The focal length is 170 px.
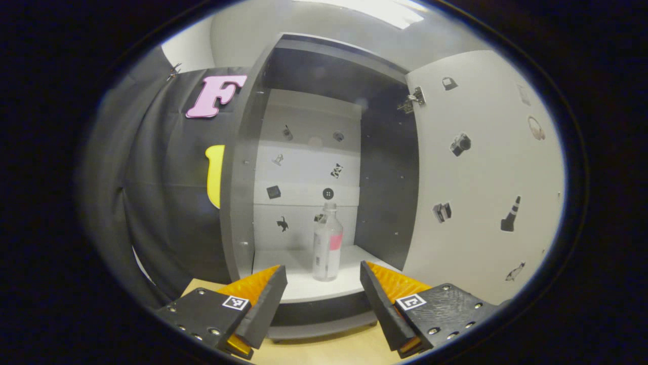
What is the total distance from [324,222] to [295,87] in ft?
1.659

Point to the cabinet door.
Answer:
(481, 192)

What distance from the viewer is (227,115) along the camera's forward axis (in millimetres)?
594

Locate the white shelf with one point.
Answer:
(298, 289)

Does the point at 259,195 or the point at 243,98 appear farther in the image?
the point at 259,195

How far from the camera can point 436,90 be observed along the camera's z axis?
0.785 feet

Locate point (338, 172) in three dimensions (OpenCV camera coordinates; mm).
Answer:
(55, -52, 555)

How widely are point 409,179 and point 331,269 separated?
1.000ft

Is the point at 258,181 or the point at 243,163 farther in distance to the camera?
the point at 258,181

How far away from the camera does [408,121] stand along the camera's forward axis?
0.351m

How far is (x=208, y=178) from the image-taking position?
54.9 centimetres

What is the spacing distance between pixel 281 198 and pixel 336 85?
44.9 cm

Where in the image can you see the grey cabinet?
(238, 203)

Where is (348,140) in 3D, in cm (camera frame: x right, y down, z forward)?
(9.2, -19.0, 57.1)

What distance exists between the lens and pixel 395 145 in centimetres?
40.9

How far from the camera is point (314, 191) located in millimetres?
525

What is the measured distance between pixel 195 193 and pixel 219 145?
26.0 centimetres

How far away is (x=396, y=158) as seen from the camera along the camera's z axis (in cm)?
40.8

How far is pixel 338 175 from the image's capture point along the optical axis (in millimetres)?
554

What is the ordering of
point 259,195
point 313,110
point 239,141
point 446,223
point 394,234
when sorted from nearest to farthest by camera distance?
point 239,141 < point 446,223 < point 394,234 < point 259,195 < point 313,110

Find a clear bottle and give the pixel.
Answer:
(327,249)
